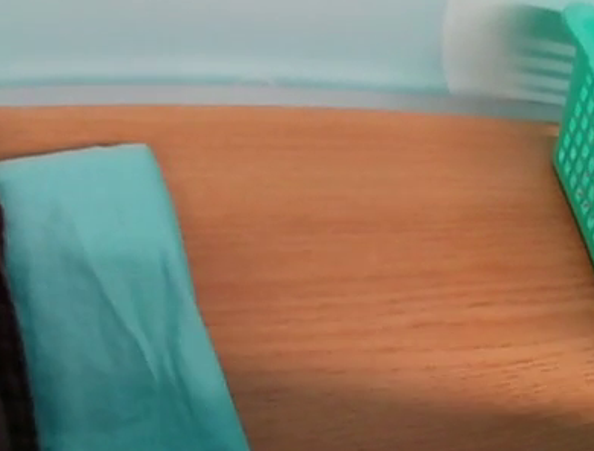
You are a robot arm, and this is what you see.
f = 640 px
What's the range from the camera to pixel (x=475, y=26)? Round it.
About 0.43 meters
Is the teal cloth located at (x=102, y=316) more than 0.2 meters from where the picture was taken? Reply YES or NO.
YES
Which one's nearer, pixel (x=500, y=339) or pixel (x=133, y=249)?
Pixel (x=133, y=249)
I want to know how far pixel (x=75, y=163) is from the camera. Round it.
About 0.29 meters
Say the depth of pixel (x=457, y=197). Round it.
About 0.37 meters
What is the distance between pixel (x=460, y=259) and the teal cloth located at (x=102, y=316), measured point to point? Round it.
About 0.19 meters
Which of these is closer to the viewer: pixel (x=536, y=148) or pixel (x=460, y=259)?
Pixel (x=460, y=259)
